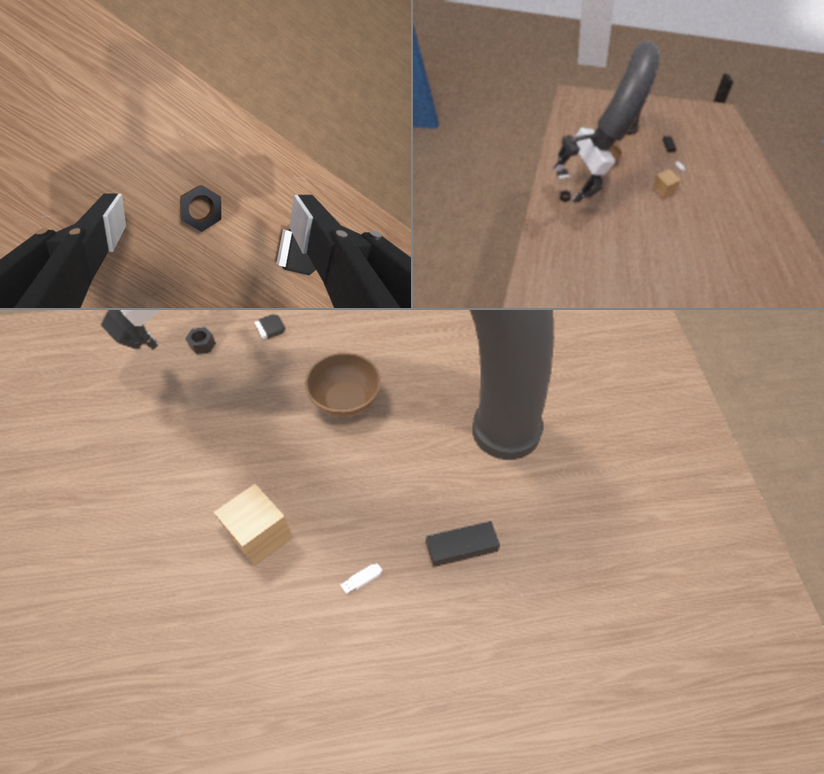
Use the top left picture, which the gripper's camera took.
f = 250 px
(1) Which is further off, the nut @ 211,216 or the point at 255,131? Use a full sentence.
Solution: Measured from the camera, the farther of the nut @ 211,216 and the point at 255,131 is the point at 255,131.
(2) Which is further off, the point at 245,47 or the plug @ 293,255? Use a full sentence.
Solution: Measured from the camera, the farther of the point at 245,47 and the plug @ 293,255 is the point at 245,47.
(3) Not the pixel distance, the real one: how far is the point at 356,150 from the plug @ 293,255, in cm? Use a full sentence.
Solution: A string stretched from the point at 356,150 to the plug @ 293,255 would measure 136.8 centimeters.
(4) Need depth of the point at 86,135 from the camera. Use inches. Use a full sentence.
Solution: The point at 86,135 has a depth from the camera of 8.1 inches.
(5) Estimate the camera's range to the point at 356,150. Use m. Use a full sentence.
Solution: From where the picture was taken, the point at 356,150 is about 1.352 meters away.
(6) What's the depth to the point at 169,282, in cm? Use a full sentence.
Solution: From where the picture was taken, the point at 169,282 is about 20.2 centimeters away.
